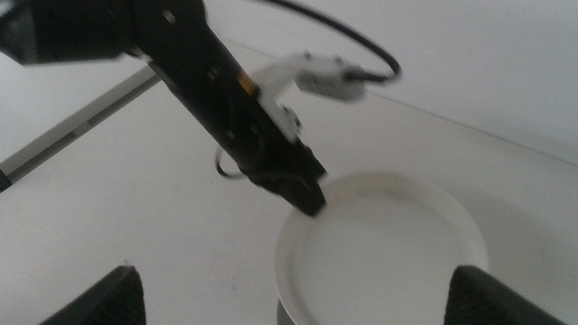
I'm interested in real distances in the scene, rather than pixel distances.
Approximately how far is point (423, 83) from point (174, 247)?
386 millimetres

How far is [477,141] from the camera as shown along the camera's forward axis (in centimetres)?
64.7

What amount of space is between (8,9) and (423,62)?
0.493 metres

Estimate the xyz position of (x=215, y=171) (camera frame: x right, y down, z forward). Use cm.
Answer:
(-9.9, 1.2, 66.3)

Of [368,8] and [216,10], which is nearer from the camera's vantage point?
[368,8]

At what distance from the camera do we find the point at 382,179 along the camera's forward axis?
53.2 cm

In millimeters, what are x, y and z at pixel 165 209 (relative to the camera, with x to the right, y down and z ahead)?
(-157, 60, 627)

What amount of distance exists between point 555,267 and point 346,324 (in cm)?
22.4

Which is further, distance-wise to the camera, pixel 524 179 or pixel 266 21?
pixel 266 21

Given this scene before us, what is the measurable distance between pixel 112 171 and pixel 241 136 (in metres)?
0.358

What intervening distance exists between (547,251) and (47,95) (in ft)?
2.541

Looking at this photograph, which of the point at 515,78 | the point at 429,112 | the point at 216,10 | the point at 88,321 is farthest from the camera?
the point at 216,10

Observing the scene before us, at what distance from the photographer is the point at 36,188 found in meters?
0.682

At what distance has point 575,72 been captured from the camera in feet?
1.722

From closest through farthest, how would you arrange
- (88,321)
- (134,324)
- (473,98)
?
(88,321) → (134,324) → (473,98)

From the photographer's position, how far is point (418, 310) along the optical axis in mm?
473

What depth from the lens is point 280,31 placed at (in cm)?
80.5

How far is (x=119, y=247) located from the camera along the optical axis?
1.946 feet

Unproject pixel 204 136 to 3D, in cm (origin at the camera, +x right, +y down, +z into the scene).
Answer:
(-12.2, -3.8, 71.6)

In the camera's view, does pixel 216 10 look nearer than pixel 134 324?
No

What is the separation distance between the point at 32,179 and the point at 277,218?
369 mm

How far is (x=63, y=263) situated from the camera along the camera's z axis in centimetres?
58.6

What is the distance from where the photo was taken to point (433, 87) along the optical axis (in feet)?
2.186
